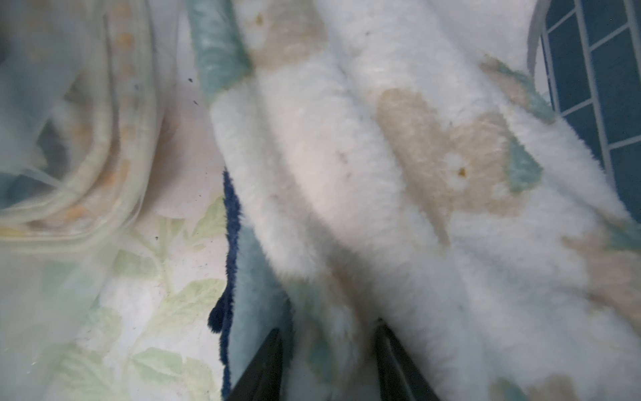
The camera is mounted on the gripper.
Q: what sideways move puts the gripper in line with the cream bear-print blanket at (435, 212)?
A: 1.9 in right, roughly.
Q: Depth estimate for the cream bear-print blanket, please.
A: Approximately 3.9 in.
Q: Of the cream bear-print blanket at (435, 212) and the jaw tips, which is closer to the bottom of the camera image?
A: The jaw tips are nearer the bottom of the camera image than the cream bear-print blanket at (435, 212).
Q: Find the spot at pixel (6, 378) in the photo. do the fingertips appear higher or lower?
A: In the photo, the fingertips appear higher than the spot at pixel (6, 378).
